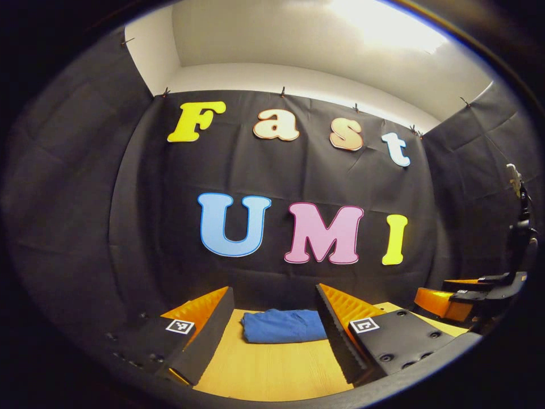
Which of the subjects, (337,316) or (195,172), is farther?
(195,172)

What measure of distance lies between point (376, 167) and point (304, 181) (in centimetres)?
39.0

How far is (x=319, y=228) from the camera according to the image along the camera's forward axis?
747 millimetres

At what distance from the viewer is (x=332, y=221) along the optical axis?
0.748 m

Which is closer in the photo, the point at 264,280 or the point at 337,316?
the point at 337,316

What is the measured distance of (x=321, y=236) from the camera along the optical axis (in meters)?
0.742

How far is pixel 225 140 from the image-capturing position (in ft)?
2.603

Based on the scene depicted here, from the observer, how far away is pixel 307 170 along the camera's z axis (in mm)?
780

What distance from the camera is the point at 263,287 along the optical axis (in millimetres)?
709

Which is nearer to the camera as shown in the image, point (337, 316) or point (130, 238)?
point (337, 316)

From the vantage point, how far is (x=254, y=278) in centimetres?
71.5

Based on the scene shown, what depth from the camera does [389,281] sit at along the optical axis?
0.667 metres

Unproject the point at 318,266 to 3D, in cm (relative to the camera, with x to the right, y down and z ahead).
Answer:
(19.9, 30.3, 72.1)

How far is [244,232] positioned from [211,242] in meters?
0.153

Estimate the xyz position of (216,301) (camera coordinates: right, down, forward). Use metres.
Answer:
(-0.038, 0.075, 0.104)

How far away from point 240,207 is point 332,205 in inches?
15.67

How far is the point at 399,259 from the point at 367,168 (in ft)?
1.759
